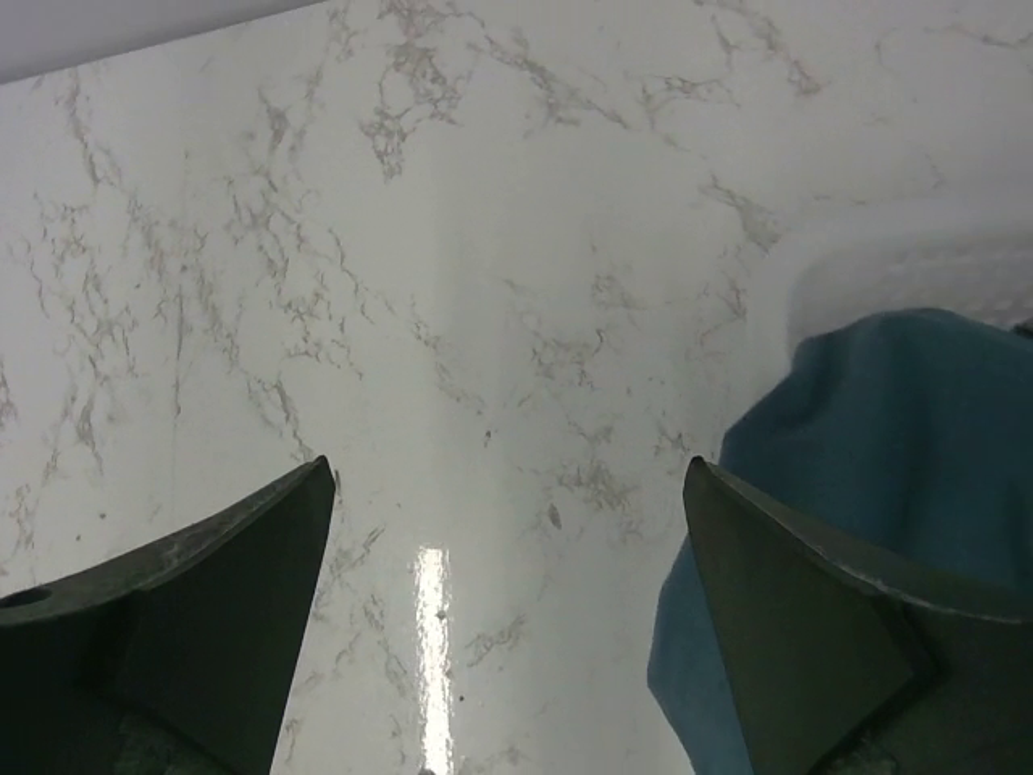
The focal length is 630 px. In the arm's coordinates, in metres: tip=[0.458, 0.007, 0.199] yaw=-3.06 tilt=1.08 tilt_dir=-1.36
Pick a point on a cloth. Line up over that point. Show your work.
Cloth: at (894, 435)
Where the gripper would land: (595, 498)
Error right in the image ≈ 0.108 m
Error up in the image ≈ 0.014 m
Image right, in the arm's axes = (cos(yaw), sin(yaw)) = (cos(-3.06), sin(-3.06)) = (-0.997, -0.082)
Image up, in the arm's axes = (-sin(yaw), cos(yaw)) = (0.082, -0.997)
Move = error right · image right + error up · image up = 0.108 · (-0.997, -0.082) + 0.014 · (0.082, -0.997) = (-0.107, -0.023) m
Goal = tip + move = (0.458, 0.007) + (-0.107, -0.023) = (0.351, -0.016) m
Distance to move = √((-0.107)² + (-0.023)²) = 0.109 m
Already lined up (within 0.02 m)? 0.109 ≥ 0.02, so no
